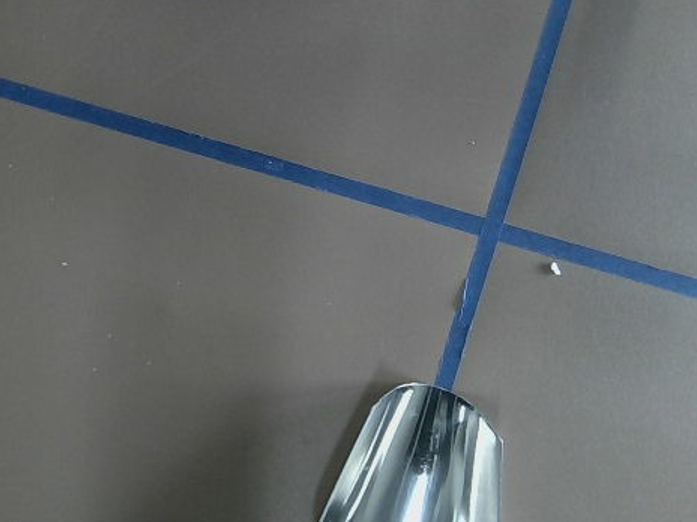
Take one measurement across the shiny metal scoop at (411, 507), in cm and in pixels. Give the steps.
Actual size ≈ 9.0 cm
Endpoints: (328, 505), (498, 510)
Size in the image = √((498 - 328)² + (510 - 505)²) = 170 px
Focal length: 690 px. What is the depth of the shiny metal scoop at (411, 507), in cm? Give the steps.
Depth = focal length × actual size / size in the image = 690 × 9.0 / 170 = 36.5 cm
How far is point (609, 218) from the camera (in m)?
0.37
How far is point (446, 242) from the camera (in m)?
0.37
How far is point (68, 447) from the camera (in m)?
0.38
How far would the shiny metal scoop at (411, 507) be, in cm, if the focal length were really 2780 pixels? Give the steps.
Depth = focal length × actual size / size in the image = 2780 × 9.0 / 170 = 147.2 cm
